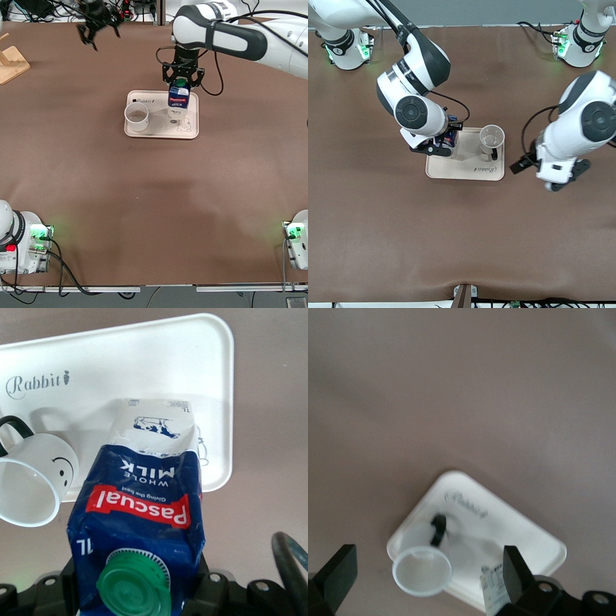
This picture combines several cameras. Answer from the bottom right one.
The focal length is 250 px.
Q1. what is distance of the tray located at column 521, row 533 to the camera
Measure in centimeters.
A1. Its depth is about 48.0 centimeters.

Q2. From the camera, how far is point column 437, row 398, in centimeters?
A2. 38.8 centimeters, roughly.

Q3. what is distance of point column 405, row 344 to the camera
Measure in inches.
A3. The camera is 14.1 inches from point column 405, row 344.

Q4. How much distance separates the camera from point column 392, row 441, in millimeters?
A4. Estimated at 401 millimeters.

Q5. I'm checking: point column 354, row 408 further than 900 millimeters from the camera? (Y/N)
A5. N

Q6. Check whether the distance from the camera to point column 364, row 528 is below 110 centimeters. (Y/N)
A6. Y

